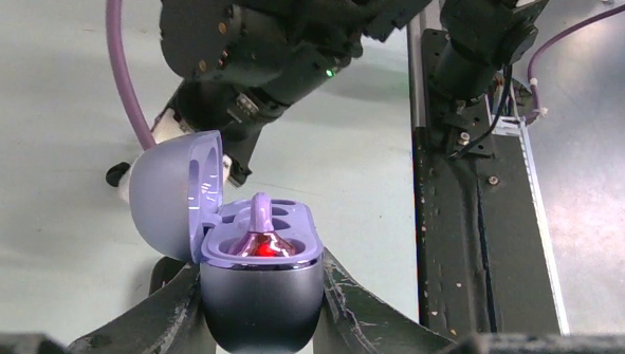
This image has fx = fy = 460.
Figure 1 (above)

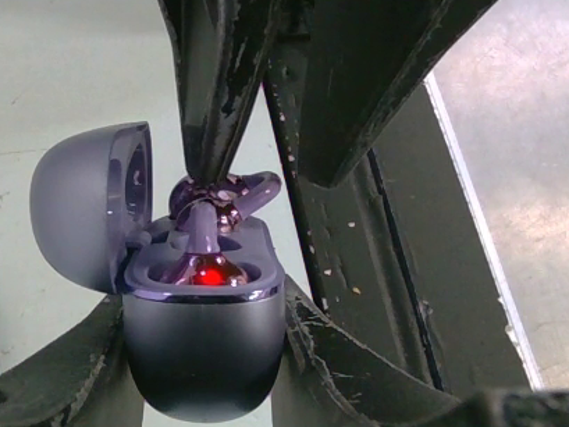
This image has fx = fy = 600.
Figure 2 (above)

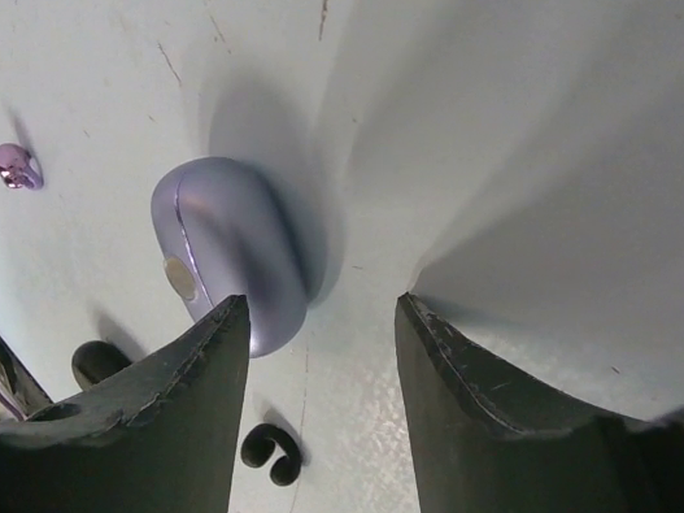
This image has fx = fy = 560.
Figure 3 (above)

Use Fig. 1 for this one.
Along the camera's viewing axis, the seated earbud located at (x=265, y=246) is 3.6 in out.
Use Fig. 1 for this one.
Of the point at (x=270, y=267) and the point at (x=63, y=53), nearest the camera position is the point at (x=270, y=267).
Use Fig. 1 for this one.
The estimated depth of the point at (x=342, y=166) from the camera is 18.9 in.
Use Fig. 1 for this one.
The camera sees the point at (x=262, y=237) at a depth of 3.7 in.
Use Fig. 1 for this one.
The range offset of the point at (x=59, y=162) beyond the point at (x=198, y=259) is 13.1 in.
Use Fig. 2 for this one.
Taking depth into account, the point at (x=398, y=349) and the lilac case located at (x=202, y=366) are 12.0 in apart.
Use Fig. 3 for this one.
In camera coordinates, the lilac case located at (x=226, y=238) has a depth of 6.0 in.
